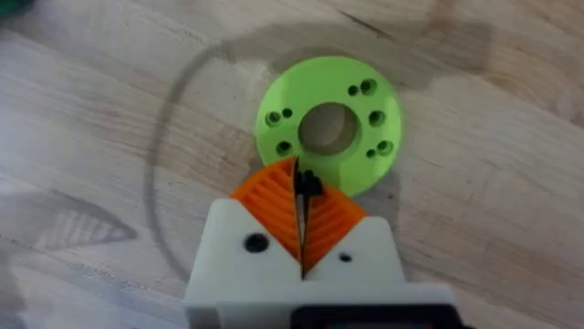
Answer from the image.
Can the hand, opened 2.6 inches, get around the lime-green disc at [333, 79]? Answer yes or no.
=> no
